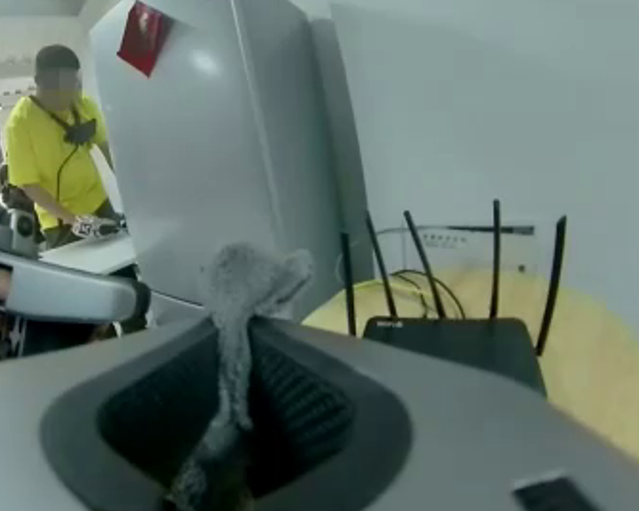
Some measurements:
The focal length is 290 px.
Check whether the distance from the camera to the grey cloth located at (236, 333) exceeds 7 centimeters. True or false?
true
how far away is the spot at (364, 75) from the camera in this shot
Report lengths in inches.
Its depth is about 25.5 inches.
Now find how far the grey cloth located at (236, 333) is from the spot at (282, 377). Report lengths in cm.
It comes to 2.6 centimeters.
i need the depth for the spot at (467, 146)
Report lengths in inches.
It's 24.7 inches away.
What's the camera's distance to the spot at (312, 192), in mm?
I'd say 786 millimeters.
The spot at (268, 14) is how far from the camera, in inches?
Depth: 20.4 inches.
